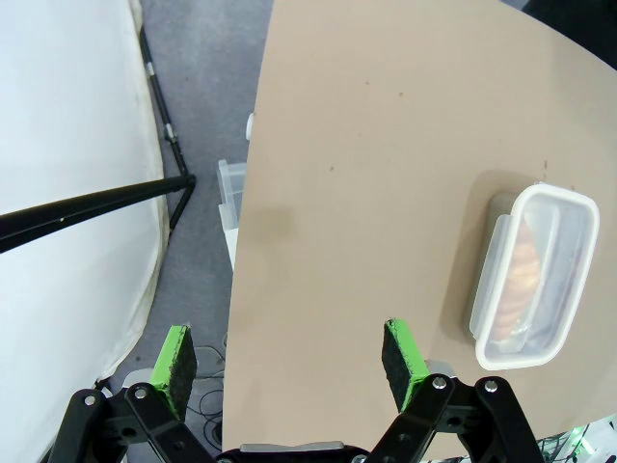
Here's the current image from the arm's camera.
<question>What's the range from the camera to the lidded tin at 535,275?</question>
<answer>33.7 cm.</answer>
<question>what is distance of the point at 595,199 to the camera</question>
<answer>33.8 cm.</answer>
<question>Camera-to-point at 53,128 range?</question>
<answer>59.5 cm.</answer>
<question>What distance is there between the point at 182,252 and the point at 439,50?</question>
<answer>111.1 cm.</answer>
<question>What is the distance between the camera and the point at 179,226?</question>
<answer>118.3 cm.</answer>
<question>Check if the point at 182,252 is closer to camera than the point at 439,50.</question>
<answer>Nope.</answer>
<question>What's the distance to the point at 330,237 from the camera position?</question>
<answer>32.1 cm.</answer>
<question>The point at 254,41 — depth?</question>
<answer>106.6 cm.</answer>
